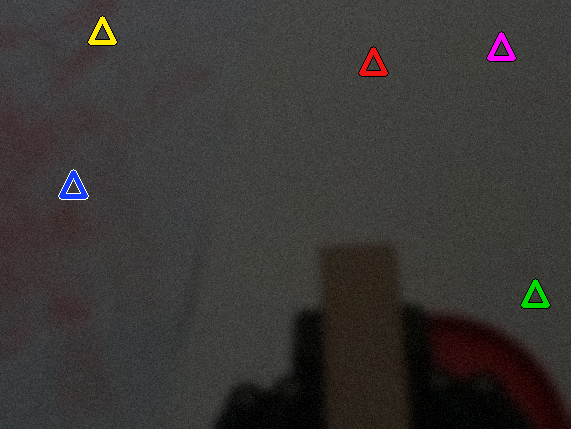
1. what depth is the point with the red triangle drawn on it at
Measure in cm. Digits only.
24.6
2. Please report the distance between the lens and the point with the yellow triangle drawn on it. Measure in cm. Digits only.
25.3
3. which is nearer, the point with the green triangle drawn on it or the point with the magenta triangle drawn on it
point with the green triangle drawn on it
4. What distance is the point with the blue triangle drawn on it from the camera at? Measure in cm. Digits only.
21.7
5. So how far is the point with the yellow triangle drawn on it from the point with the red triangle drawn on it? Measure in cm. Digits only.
10.6
